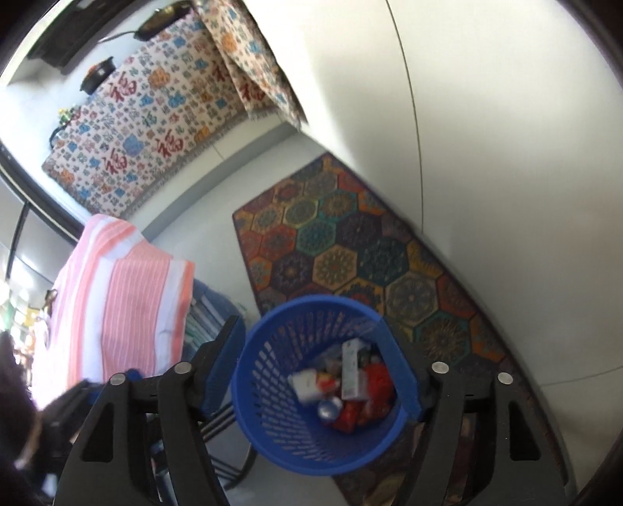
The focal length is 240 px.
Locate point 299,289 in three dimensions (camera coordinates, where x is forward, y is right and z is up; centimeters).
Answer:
(65.4, -2.4, -8.4)

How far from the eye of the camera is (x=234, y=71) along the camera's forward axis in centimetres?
67.9

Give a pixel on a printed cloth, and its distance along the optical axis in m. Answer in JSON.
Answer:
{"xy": [156, 128], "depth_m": 0.744}

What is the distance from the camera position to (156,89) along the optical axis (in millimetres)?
628

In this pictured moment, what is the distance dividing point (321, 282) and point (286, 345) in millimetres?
258

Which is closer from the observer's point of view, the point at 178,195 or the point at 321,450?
the point at 321,450

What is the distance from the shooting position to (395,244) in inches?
24.01

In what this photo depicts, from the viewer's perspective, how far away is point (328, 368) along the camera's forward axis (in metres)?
0.44

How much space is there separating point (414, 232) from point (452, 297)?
20.8 centimetres

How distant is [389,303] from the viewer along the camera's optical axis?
54.0cm

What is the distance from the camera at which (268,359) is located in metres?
0.38

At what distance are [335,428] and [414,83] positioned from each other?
58.1 centimetres

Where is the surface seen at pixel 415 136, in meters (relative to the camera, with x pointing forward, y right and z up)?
(0.299, 0.159, 0.181)

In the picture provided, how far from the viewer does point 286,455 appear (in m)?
0.24

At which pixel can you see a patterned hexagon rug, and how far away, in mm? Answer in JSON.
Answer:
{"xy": [351, 248], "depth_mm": 656}

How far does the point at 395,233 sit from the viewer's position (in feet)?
2.06

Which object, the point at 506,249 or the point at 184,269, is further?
the point at 184,269

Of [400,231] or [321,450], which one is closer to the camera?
[321,450]

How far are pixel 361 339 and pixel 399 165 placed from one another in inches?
13.46
